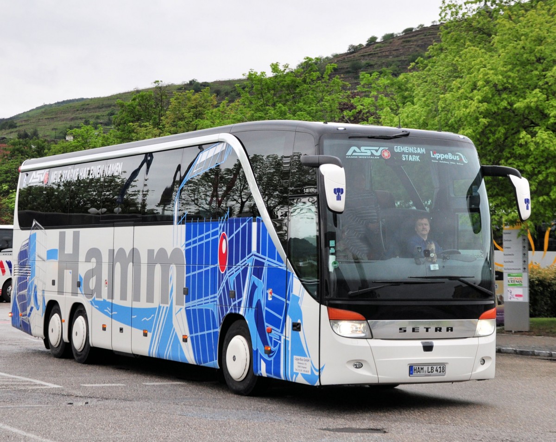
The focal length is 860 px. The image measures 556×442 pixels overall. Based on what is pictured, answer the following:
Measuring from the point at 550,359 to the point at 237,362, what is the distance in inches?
344

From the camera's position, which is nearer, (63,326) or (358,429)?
(358,429)

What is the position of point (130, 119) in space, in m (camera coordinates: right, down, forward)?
(-13.12, -9.04, 76.69)

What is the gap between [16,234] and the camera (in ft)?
59.4

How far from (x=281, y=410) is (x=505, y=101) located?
45.4 feet

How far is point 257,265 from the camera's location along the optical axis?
1086 cm

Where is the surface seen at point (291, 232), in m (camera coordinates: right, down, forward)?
(0.16, 0.14, 10.30)

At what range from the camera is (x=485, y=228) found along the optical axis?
34.9ft

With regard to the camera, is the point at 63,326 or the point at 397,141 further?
the point at 63,326

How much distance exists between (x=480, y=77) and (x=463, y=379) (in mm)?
13210

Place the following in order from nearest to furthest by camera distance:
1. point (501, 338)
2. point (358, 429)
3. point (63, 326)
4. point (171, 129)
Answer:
point (358, 429)
point (63, 326)
point (501, 338)
point (171, 129)

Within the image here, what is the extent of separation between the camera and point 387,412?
10.0 m

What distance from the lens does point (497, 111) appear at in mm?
21797

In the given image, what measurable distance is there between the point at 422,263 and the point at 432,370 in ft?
4.06

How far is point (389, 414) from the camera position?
9.80 meters

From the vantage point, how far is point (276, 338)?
34.2 ft

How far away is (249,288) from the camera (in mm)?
11016

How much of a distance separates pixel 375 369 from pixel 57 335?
8.42 m

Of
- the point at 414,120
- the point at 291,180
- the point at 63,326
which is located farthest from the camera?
the point at 414,120

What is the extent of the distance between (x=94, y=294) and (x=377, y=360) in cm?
692

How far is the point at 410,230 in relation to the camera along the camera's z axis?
33.1 feet

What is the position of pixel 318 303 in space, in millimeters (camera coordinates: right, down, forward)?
(460, 939, 9789)

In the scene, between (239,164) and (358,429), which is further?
(239,164)
